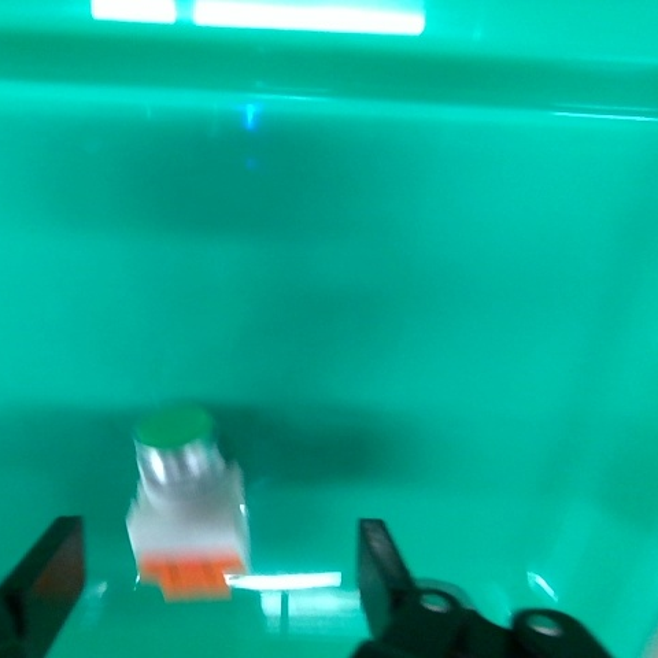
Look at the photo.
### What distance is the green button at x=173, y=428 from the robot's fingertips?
40 mm

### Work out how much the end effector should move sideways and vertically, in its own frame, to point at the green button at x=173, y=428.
18 mm to the left; 28 mm up

